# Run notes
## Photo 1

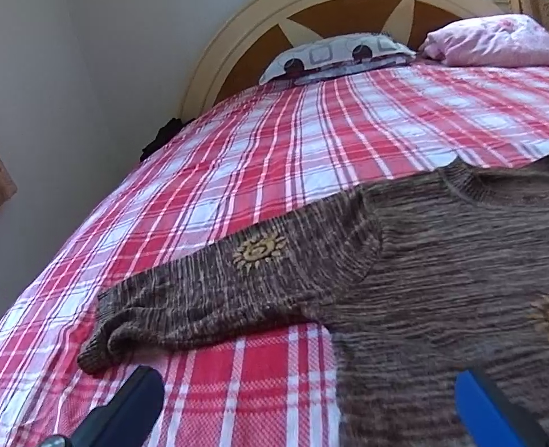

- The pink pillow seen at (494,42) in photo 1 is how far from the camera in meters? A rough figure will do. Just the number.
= 0.98
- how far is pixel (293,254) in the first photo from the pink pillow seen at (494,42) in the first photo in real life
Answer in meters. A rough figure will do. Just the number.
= 1.25
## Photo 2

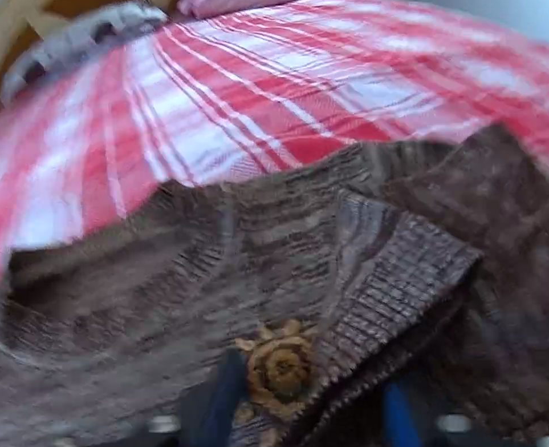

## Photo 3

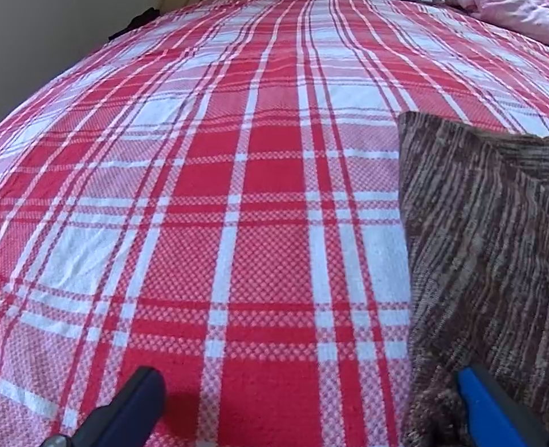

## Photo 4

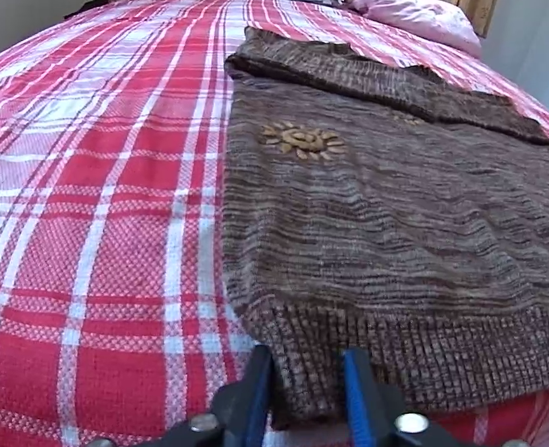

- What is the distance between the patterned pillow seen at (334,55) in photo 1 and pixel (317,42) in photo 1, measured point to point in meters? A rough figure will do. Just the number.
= 0.10
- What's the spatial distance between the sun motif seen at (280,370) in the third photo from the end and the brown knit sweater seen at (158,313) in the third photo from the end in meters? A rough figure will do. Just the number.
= 0.07
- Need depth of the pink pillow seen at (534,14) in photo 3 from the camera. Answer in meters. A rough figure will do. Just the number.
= 0.76
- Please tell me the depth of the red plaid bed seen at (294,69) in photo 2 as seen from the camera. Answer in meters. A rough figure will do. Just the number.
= 0.39
